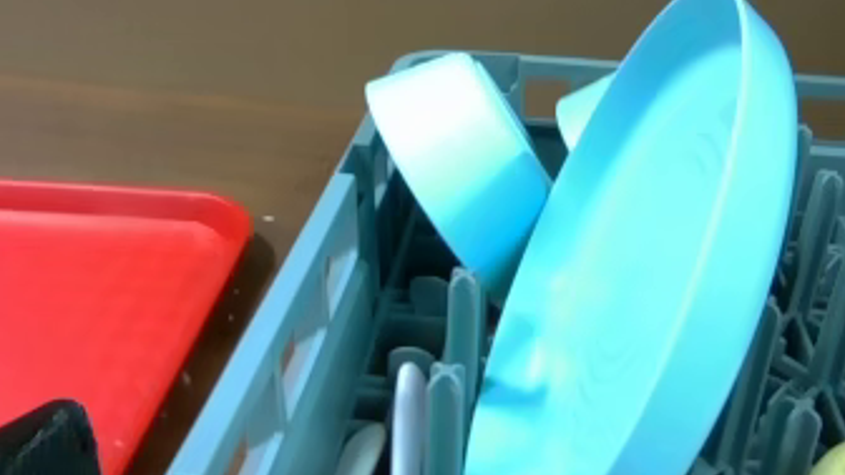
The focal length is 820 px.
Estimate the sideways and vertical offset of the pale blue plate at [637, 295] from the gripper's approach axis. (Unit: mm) Move the gripper 50 millimeters right and 90 millimeters down.
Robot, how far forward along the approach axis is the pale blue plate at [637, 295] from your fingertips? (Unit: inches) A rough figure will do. Estimated 6 inches.
